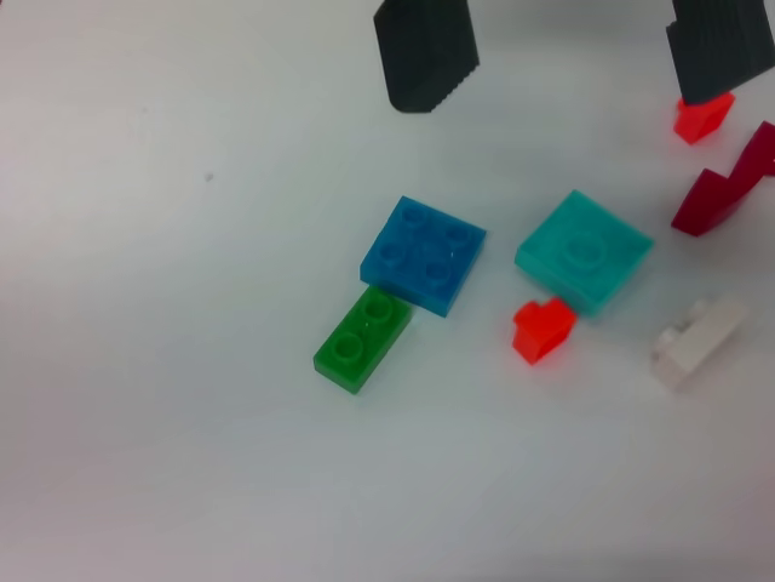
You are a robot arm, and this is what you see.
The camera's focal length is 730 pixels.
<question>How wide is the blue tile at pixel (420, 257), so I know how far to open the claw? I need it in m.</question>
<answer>0.032 m</answer>
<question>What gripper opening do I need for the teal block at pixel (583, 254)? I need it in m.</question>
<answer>0.032 m</answer>
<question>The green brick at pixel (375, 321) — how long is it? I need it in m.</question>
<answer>0.032 m</answer>
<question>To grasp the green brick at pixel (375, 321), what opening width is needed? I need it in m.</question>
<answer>0.017 m</answer>
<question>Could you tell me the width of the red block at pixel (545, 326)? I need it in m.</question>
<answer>0.021 m</answer>
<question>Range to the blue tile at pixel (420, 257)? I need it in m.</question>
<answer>0.238 m</answer>
